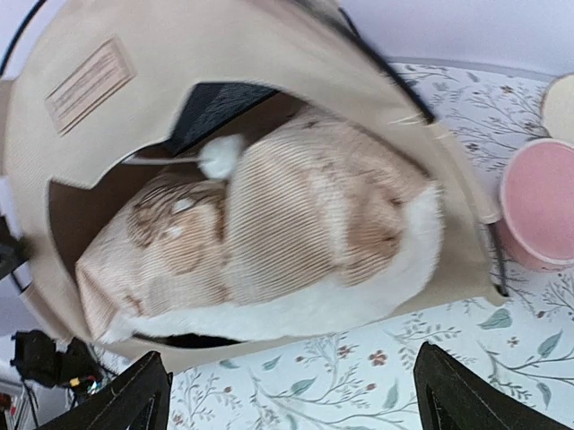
Query: Point to a pink cup, then give the depth in meters.
Result: 536,210, 0.211 metres
